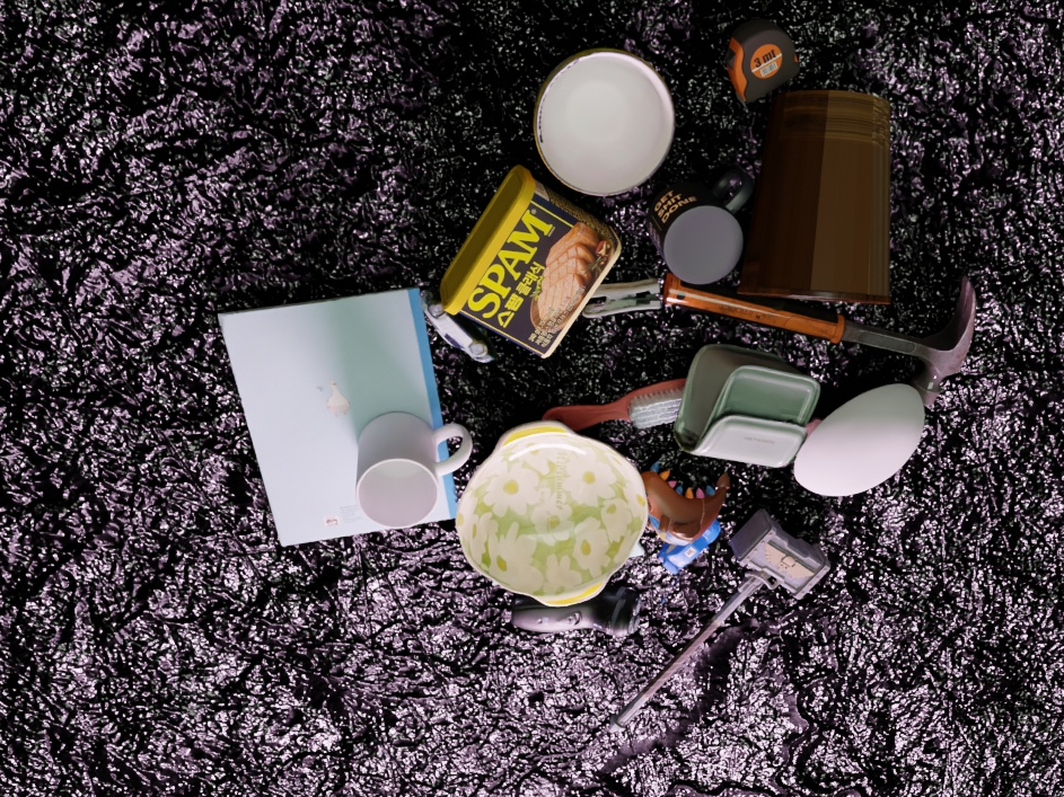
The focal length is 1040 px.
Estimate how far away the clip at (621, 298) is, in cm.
97.3
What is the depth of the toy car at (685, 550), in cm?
110.1
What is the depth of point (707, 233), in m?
0.887
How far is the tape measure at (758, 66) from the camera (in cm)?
88.6
